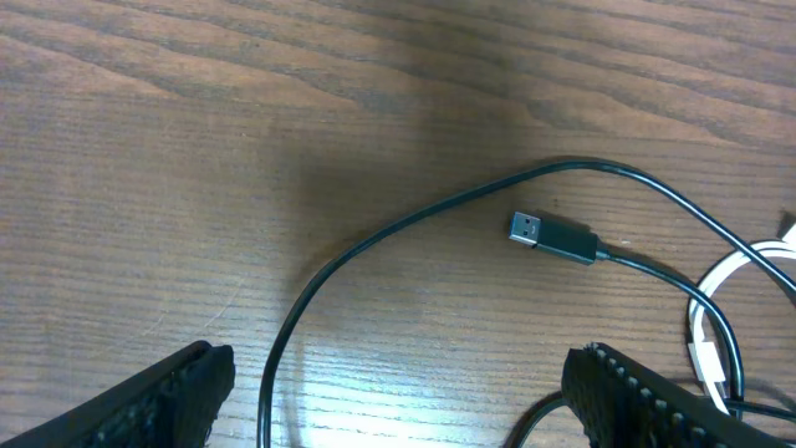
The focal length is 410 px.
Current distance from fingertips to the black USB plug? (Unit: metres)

around 0.114 meters

